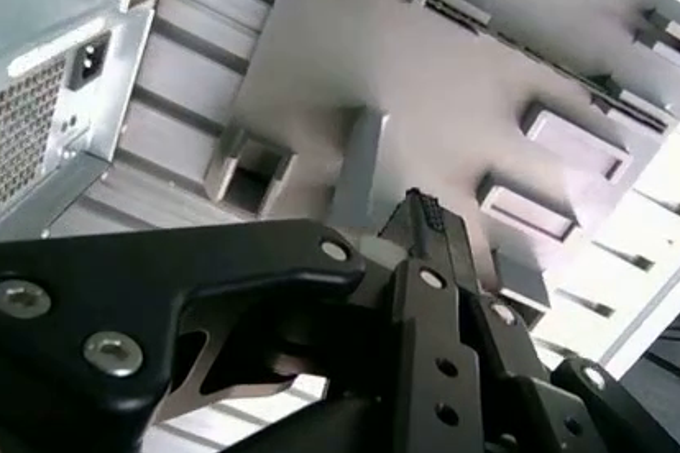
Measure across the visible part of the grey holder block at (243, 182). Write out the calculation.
Real size ~ 4.2 cm
Edges: (233, 207), (262, 139)
Size in the image = sqrt((262 - 233)**2 + (207 - 139)**2) = 74 px
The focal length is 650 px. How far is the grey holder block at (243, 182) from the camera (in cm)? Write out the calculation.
Distance = focal length * real size / size in the image = 650 * 4.2 / 74 = 36.9 cm
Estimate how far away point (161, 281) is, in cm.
8.9
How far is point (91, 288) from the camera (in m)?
0.083
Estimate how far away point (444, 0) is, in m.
0.296
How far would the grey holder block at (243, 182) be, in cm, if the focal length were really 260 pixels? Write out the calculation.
Distance = focal length * real size / size in the image = 260 * 4.2 / 74 = 14.8 cm
